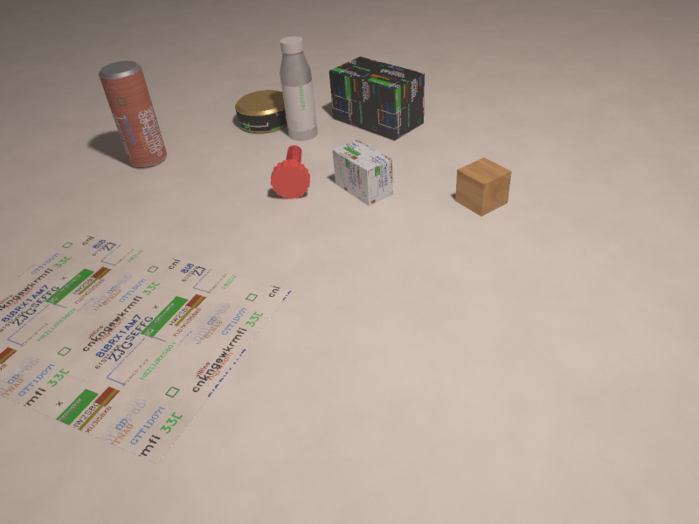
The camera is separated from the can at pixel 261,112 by 33.2 in.
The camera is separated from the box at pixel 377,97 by 31.5 in.
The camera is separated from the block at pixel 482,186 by 25.2 in.
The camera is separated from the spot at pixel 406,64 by 41.0 in.
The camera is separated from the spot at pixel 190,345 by 21.2 in.
